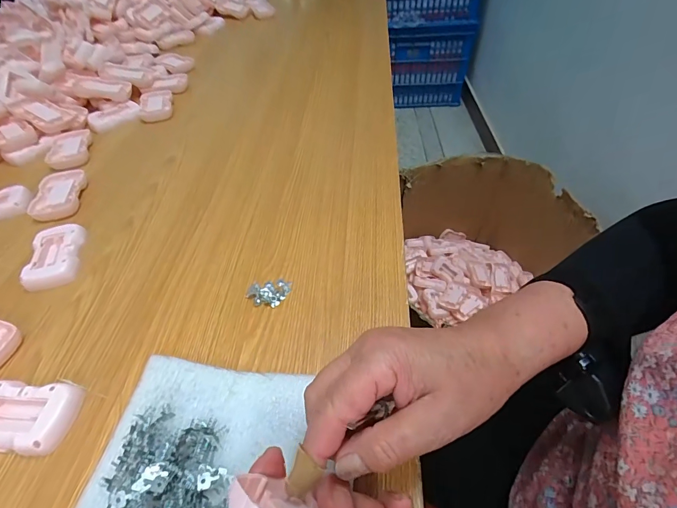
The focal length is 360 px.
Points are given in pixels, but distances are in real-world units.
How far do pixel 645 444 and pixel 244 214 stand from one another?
422 millimetres

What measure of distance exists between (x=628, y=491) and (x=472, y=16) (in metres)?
1.854

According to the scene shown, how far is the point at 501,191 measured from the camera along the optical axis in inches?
41.95

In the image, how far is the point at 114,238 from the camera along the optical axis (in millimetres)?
443

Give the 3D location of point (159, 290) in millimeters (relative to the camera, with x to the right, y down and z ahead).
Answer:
(-190, 39, 385)

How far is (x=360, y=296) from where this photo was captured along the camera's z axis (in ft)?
1.201

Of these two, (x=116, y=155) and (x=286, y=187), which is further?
(x=116, y=155)

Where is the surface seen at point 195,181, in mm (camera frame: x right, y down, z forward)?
(-202, -102, 510)

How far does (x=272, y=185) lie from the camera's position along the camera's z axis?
49.4 centimetres

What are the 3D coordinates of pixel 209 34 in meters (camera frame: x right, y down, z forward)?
(-0.350, -0.595, 0.982)

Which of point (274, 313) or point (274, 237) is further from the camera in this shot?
point (274, 237)

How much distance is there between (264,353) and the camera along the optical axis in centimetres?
32.8

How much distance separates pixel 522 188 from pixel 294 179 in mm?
819

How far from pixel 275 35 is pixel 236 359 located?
3.343 feet

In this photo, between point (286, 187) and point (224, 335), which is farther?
point (286, 187)

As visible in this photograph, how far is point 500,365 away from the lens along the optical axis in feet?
0.681

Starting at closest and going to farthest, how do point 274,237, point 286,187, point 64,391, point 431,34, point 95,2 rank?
point 64,391
point 274,237
point 286,187
point 95,2
point 431,34

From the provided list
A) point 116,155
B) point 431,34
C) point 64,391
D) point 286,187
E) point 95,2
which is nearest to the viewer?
point 64,391

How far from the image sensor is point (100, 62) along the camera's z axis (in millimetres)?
702

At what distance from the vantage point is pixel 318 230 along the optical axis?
43.3cm

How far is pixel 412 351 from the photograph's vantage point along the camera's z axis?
0.660 feet

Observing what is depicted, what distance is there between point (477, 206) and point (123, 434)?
105.5cm

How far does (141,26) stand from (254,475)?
3.419 ft
